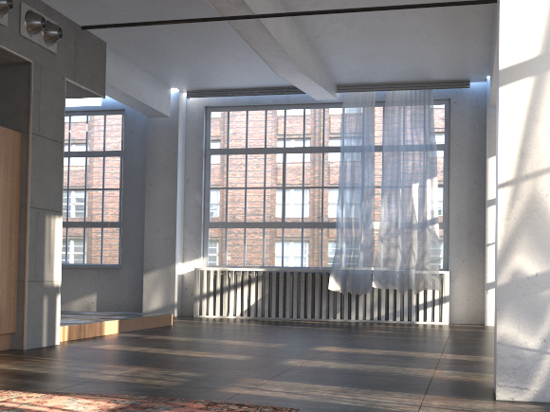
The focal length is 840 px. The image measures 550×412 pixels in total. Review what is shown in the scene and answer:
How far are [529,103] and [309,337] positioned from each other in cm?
544

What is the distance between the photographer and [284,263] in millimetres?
14487

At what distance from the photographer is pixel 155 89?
14.0 metres

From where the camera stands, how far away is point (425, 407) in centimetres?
467

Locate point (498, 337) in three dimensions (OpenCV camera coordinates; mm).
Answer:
(1354, 800, 5062)

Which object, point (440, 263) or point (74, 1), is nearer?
point (74, 1)

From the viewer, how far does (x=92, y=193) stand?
50.6 ft

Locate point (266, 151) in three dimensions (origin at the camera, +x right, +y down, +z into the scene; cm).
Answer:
(-14, -95, 1473)

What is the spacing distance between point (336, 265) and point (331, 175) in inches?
66.4

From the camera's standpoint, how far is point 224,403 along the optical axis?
4570 millimetres

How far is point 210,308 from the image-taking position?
1439cm

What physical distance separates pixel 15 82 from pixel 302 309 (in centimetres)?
727

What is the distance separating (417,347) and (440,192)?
5537 millimetres

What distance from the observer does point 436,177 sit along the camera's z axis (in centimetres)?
1380

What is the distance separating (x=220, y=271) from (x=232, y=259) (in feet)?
1.13

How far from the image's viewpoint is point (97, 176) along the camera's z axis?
15.4 meters

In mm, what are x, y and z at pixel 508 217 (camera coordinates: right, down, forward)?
(1419, 71, 5111)

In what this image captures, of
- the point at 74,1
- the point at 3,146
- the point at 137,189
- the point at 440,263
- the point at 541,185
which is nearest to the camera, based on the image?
the point at 541,185

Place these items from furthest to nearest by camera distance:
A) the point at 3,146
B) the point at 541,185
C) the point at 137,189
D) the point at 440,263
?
the point at 137,189
the point at 440,263
the point at 3,146
the point at 541,185

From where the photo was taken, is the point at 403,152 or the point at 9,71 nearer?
the point at 9,71

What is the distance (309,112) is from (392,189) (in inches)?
79.8

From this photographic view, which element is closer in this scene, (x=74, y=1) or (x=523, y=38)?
(x=523, y=38)

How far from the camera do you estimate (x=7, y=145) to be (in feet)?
25.3
